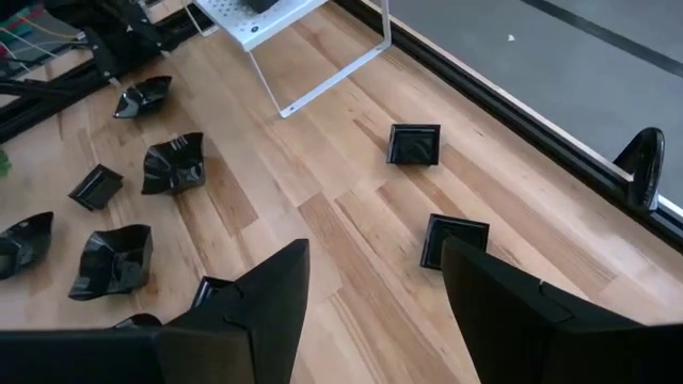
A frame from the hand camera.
1. How far left or right of the fingertips is the square black plate at pixel (413, 139) (centimeters)? Leave out the unit. Count left as positive.
-7.2
2. Guess how far the square black plate at pixel (413, 139) is from the lens. Measure in centimeters. Leave out the unit.
44.1
